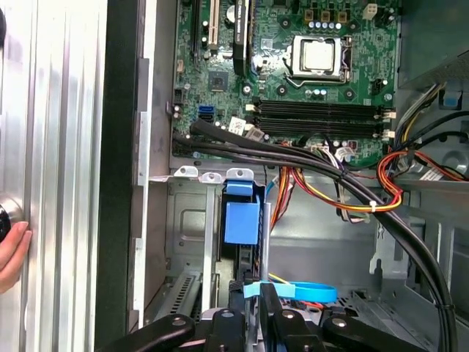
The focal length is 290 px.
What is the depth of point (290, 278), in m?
0.341
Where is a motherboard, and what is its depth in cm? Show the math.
Pixel: (294, 72)
Edges: (174, 75), (393, 83)
Span in pixels = √((393 − 174)² + (83 − 75)²) = 219 px
True span ≈ 24.5 cm
Distance from the camera = focal length × true span / span in pixels = 290 × 24.5 / 219 = 32.4 cm
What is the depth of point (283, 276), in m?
0.341
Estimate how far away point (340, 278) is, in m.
0.341
